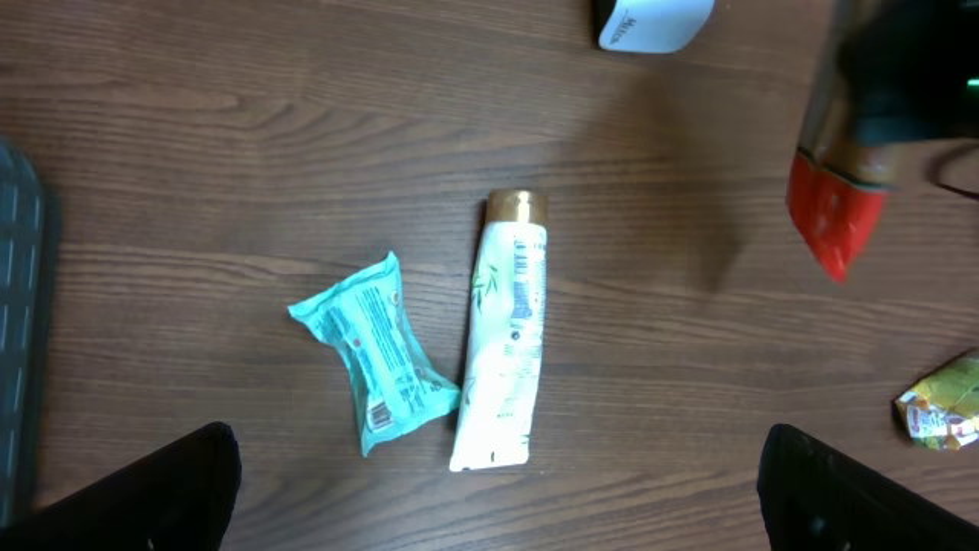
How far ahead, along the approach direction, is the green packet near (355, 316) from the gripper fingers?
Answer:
23.2 centimetres from the fingertips.
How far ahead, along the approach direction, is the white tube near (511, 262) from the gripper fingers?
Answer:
26.4 centimetres from the fingertips.
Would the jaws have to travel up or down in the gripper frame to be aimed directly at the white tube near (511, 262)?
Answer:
For pointing at the white tube near (511, 262), the required vertical shift in the end effector's frame is down.
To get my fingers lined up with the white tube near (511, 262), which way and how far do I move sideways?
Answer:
1.5 centimetres to the right.
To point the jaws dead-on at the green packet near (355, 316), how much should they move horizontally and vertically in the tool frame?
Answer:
Move 9.5 centimetres to the left and 10.7 centimetres down.
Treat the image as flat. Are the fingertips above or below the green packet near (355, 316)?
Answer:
In the image, the fingertips are below the green packet near (355, 316).
